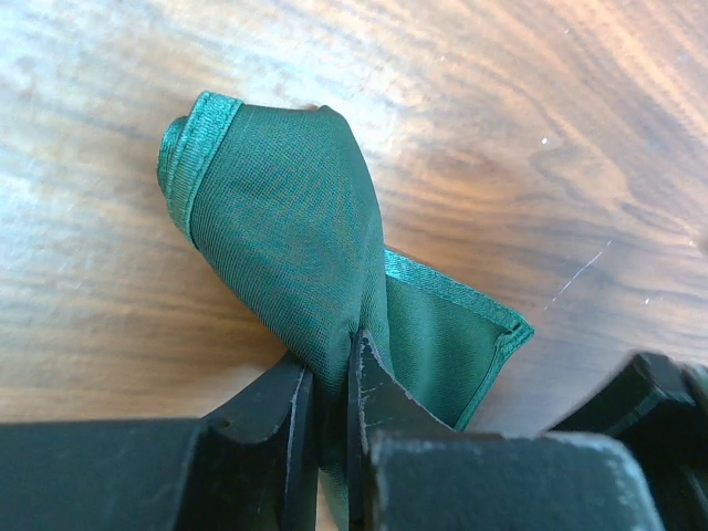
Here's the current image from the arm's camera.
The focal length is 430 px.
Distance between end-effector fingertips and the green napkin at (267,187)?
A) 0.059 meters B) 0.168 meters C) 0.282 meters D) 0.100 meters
A)
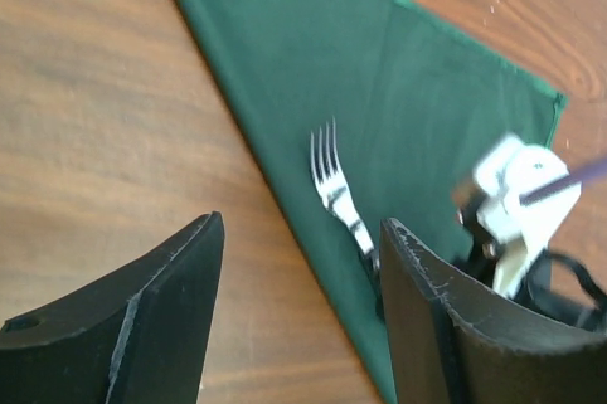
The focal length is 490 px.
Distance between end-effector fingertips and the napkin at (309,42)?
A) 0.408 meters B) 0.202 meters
B)
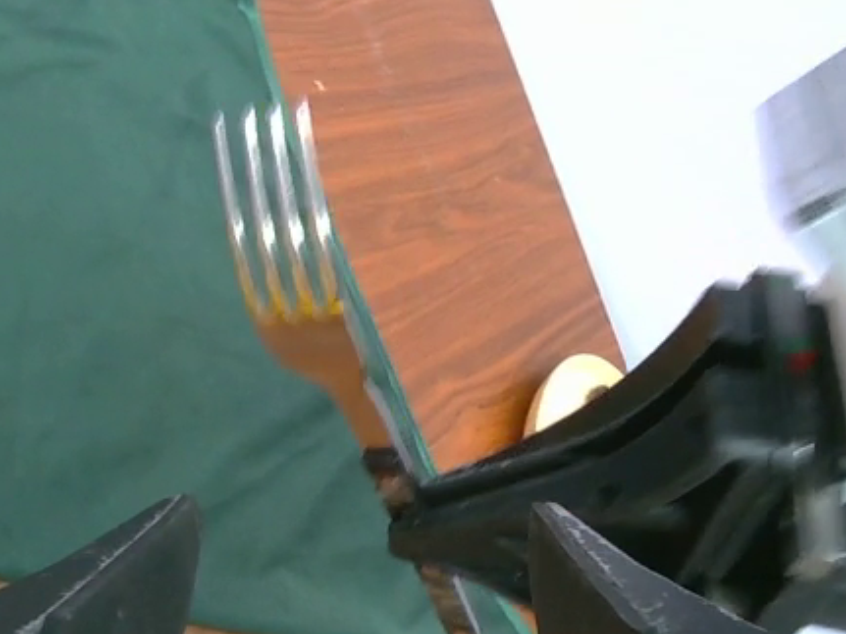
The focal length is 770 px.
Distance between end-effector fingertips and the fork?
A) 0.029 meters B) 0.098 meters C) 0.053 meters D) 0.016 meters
C)
